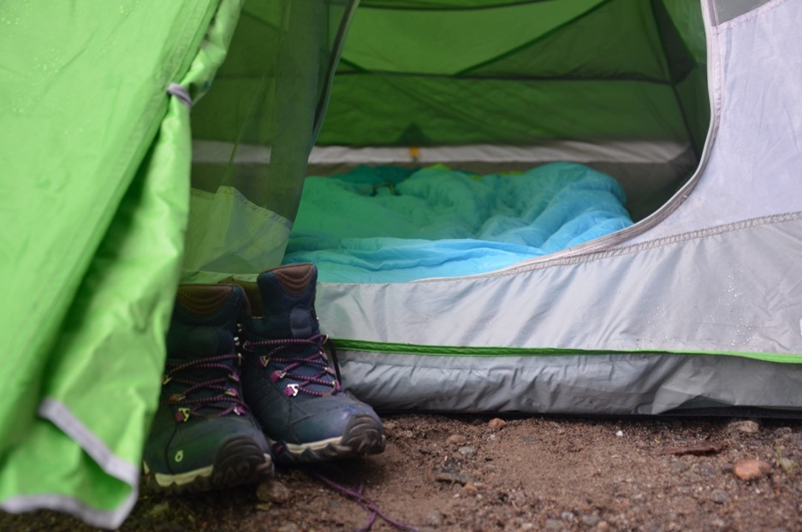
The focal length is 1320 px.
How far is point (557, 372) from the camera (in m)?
1.34
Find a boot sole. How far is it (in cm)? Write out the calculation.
Position in the image: (220, 472)
Opposite edges: (150, 487), (270, 457)
Apparent size = sqrt((270 - 150)^2 + (487 - 457)^2) = 124 px
Physical size: about 10.6 cm
Distance from the camera = focal length * physical size / apparent size = 1320 * 10.6 / 124 = 112.8 cm
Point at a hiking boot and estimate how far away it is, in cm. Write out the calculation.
Position in the image: (204, 401)
Opposite edges: (204, 490), (205, 286)
Apparent size = sqrt((205 - 204)^2 + (490 - 286)^2) = 204 px
Physical size: about 18.3 cm
Distance from the camera = focal length * physical size / apparent size = 1320 * 18.3 / 204 = 118.4 cm
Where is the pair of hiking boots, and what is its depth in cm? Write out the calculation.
Position in the image: (250, 387)
Opposite edges: (183, 490), (317, 273)
Apparent size = sqrt((317 - 183)^2 + (490 - 273)^2) = 255 px
Physical size: about 23.4 cm
Distance from the camera = focal length * physical size / apparent size = 1320 * 23.4 / 255 = 121.1 cm
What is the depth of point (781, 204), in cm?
136.2
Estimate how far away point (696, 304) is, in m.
1.34
